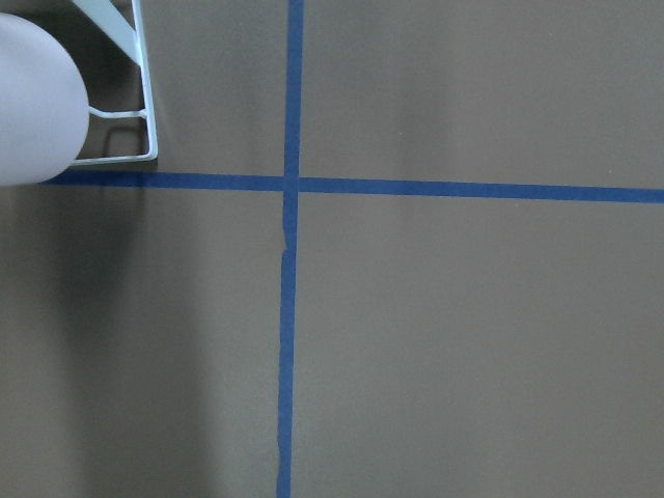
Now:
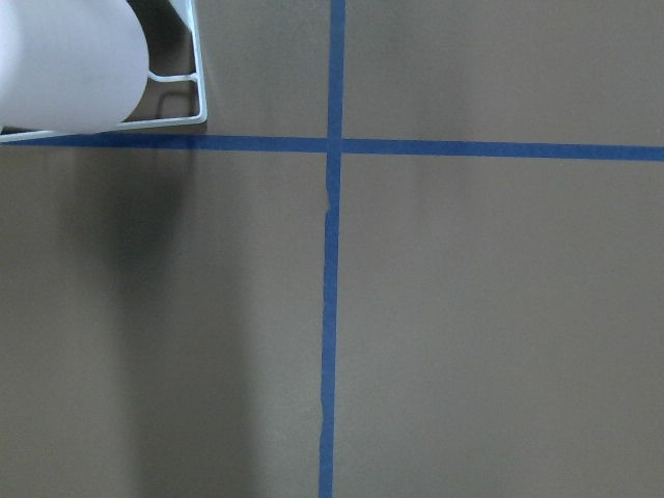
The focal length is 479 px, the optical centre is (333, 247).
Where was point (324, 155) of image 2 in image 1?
[280, 193]
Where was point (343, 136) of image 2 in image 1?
[300, 175]
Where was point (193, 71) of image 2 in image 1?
[142, 107]
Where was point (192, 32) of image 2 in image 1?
[140, 66]
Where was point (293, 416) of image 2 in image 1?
[249, 458]
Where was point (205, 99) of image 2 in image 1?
[156, 136]
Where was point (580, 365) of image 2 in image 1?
[534, 400]
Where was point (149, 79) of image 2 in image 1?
[94, 117]
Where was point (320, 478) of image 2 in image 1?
out of view
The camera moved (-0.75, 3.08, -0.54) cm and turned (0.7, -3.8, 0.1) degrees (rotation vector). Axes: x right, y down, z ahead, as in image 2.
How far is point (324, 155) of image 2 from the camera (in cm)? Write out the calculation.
In image 1: (280, 193)
Lens distortion: small
Corrected for the turn = (280, 193) rotated by (-0.7, 3.8, -0.1) degrees = (312, 199)
Shift in y = 199 − 155 = 44 px
Pixels from centre = 199 − 247 = -48 px
Depth = (focal length × move down − pixels from centre × move ahead) ÷ shift = (479 × 3.08 − (-48) × (-0.54)) ÷ 44 = (1475.32 − 25.92) ÷ 44 = 1449.4 ÷ 44 = 32.9 cm
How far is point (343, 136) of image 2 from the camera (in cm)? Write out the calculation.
In image 1: (300, 175)
Lens distortion: small
Corrected for the turn = (300, 175) rotated by (-0.7, 3.8, -0.1) degrees = (332, 181)
Shift in y = 181 − 136 = 45 px
Pixels from centre = 181 − 247 = -66 px
Depth = (focal length × move down − pixels from centre × move ahead) ÷ shift = (479 × 3.08 − (-66) × (-0.54)) ÷ 45 = (1475.32 − 35.64) ÷ 45 = 1439.68 ÷ 45 = 32.0 cm
